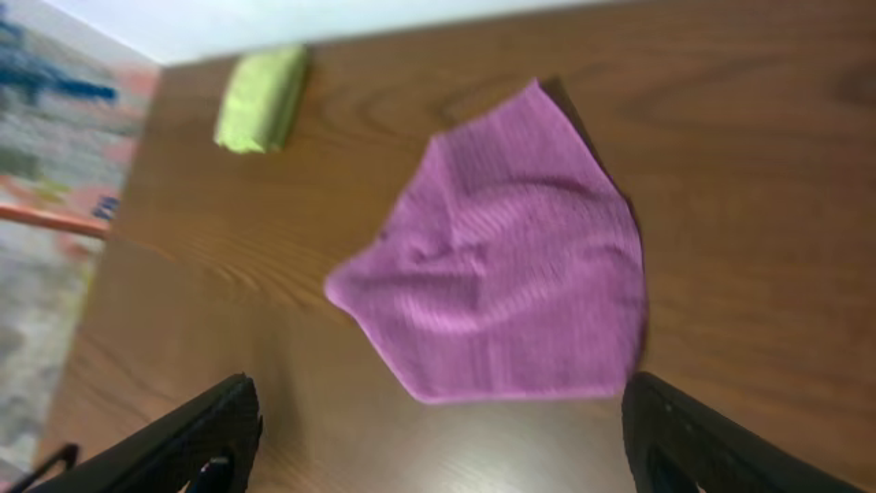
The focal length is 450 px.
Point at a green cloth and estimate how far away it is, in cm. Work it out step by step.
Location: (260, 103)
Edges: (246, 151), (275, 50)
Span in the image = √((275 - 246)² + (151 - 50)²) = 105 px
Actual span ≈ 14.7 cm
Distance from the camera = focal length · actual span / span in the image = 450 · 14.7 / 105 = 63.0 cm
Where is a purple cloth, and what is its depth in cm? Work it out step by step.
Location: (490, 293)
Edges: (417, 172), (606, 394)
Span in the image = √((606 - 417)² + (394 - 172)²) = 292 px
Actual span ≈ 27.6 cm
Distance from the camera = focal length · actual span / span in the image = 450 · 27.6 / 292 = 42.5 cm
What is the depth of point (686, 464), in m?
0.07
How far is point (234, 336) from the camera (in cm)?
58.0
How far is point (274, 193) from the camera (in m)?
0.60
